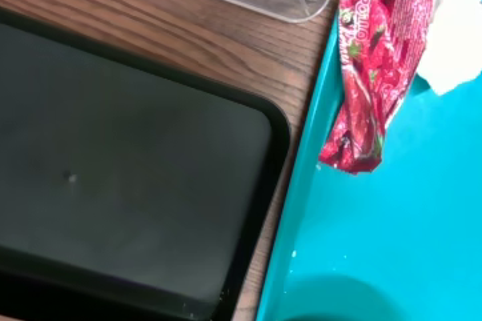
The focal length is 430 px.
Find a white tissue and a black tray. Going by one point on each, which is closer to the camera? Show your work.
White tissue: pixel (468, 17), depth ≈ 25.1 cm
Black tray: pixel (68, 167), depth ≈ 29.5 cm
Depths: 25.1 < 29.5
Answer: white tissue
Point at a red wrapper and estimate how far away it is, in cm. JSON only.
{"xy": [385, 8], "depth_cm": 25.3}
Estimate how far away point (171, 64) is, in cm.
28.2
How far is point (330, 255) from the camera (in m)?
0.327
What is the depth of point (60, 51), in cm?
27.3
